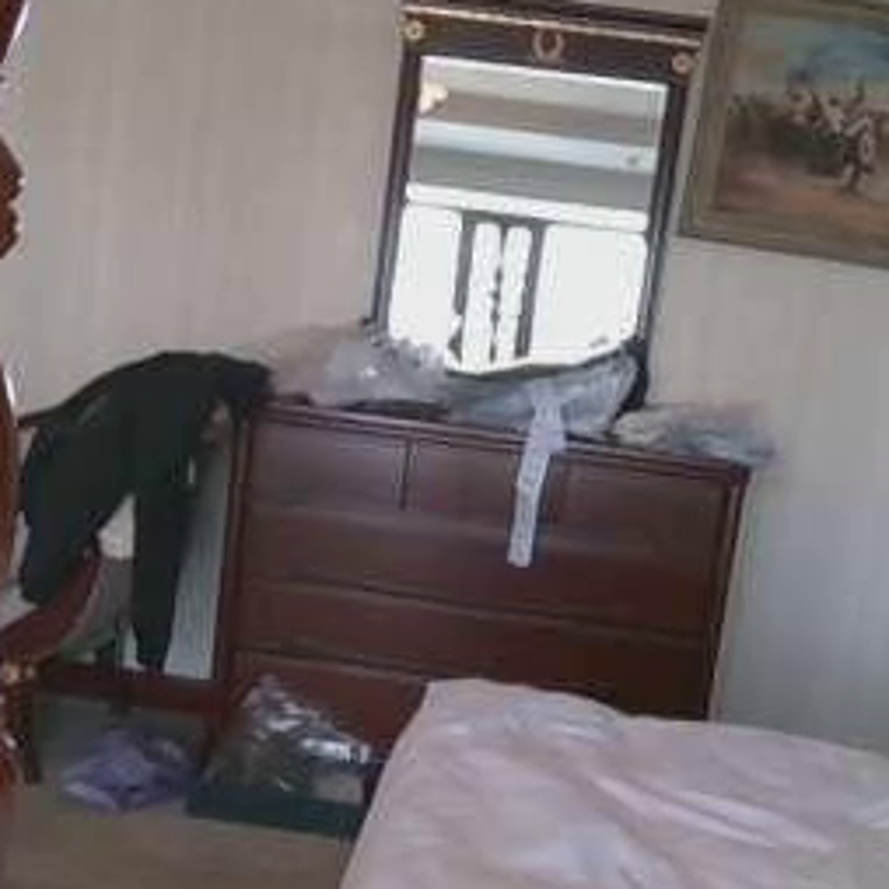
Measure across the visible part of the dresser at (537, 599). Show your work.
Physical size ≈ 115.4 cm
Edge pixels: (225, 559), (717, 623)
Apparent size = √((717 - 225)² + (623 - 559)²) = 496 px
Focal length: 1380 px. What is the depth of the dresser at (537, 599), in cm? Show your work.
Depth = focal length · physical size / apparent size = 1380 · 115.4 / 496 = 321.1 cm
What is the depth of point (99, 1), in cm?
347.2
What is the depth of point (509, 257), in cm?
348.3
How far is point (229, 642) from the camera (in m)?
3.263
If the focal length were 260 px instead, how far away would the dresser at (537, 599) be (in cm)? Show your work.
Depth = focal length · physical size / apparent size = 260 · 115.4 / 496 = 60.5 cm
